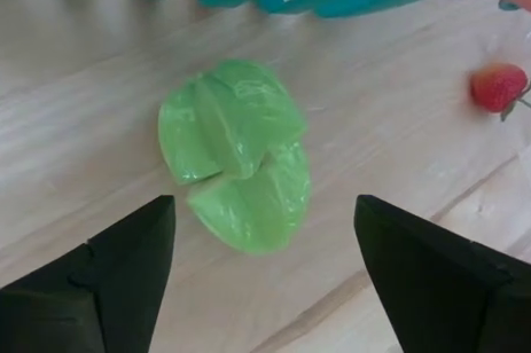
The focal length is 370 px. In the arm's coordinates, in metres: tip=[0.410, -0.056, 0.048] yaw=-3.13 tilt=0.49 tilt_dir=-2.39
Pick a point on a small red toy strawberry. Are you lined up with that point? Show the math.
Small red toy strawberry: pixel (500, 85)
Going straight down, the gripper lands at: (225, 197)
Offset right in the image ≈ 0.156 m
Offset up in the image ≈ 0.051 m
Image right, in the arm's axes = (cos(yaw), sin(yaw)) = (cos(-3.13), sin(-3.13)) = (-1.000, -0.012)
Image up, in the arm's axes = (-sin(yaw), cos(yaw)) = (0.012, -1.000)
Move = offset right × image right + offset up × image up = 0.156 × (-1.000, -0.012) + 0.051 × (0.012, -1.000) = (-0.155, -0.053) m
Target = tip + move = (0.410, -0.056) + (-0.155, -0.053) = (0.255, -0.109) m
Distance to move = √((-0.155)² + (-0.053)²) = 0.164 m
Lined up (within 0.02 m)? 0.164 ≥ 0.02, so no
